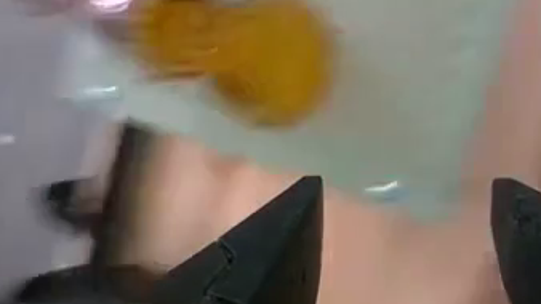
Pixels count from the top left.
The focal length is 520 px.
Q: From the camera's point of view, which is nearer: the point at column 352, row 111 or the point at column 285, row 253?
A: The point at column 285, row 253
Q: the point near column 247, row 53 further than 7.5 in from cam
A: Yes
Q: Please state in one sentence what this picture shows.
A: The picture is a blurred close view of two dark gripper fingers in front of a pale greenish-white item bearing a yellow-orange patch, with a pinkish-beige surface behind it.
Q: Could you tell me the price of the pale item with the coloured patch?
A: The price cannot be determined from the photo.
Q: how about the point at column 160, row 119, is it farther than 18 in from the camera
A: No
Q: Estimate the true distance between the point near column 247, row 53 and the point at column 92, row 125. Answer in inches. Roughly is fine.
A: Approx. 12 in
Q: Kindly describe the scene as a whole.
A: Dark gripper fingers extend into the lower part of the view, while a pale, slightly shiny item with a yellow-orange patch occupies much of the upper part. A pinkish-beige surface lies below it, and a greyish area with blurred dark shapes appears on the left. Most of the scene is heavily blurred.
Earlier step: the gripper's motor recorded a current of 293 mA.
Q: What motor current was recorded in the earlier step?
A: 293 mA
